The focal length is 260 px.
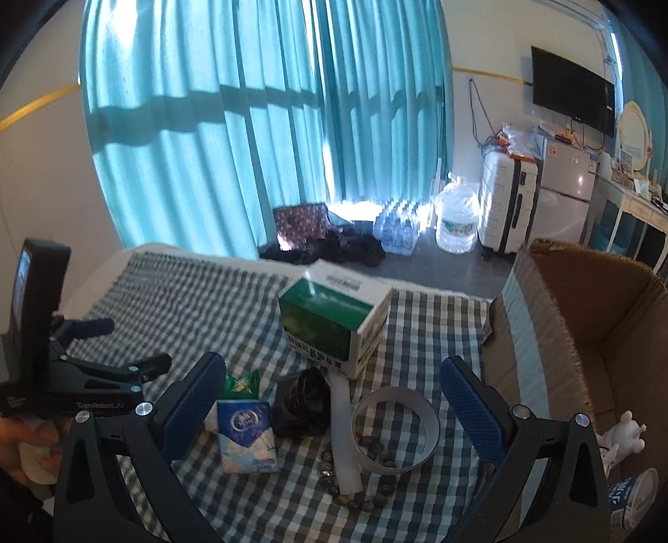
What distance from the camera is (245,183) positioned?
3.821 feet

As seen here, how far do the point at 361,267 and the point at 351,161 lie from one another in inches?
37.38

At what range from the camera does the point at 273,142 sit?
1.32m

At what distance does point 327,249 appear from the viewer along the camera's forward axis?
1402 millimetres

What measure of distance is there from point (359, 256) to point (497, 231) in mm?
861

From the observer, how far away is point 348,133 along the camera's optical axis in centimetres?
172.0

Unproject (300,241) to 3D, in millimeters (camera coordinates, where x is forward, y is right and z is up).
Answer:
(1608, -213, 247)

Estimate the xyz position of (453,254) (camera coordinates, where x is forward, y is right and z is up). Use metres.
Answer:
(1.485, 0.742, 0.163)

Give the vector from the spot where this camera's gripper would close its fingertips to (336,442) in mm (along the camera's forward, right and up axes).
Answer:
(65, 1, -105)

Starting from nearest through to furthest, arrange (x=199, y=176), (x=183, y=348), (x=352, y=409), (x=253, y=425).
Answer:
1. (x=253, y=425)
2. (x=352, y=409)
3. (x=183, y=348)
4. (x=199, y=176)

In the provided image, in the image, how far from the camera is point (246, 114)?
1.01m

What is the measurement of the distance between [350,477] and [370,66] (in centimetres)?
205.8

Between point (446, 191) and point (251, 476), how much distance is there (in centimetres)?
157.7

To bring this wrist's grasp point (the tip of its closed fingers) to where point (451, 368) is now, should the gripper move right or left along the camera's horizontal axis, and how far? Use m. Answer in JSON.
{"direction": "right", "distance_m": 0.050}

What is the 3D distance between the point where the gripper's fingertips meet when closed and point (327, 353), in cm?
12.6

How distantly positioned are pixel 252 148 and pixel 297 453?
129.6 centimetres

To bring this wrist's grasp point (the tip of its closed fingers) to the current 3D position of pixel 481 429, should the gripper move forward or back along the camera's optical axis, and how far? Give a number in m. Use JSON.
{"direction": "back", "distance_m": 0.060}

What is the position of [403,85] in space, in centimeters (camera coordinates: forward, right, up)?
(136.9, 48.1, 135.0)

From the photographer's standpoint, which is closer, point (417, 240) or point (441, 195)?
point (441, 195)

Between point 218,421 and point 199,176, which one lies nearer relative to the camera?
point 218,421

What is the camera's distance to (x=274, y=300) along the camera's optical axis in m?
0.36

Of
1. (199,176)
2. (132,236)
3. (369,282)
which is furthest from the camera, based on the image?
(199,176)

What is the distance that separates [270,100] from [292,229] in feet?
2.69

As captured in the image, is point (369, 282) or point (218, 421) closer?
point (218, 421)

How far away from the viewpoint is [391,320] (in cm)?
31.4

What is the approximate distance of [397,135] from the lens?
1615mm

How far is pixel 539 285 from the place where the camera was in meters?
0.14
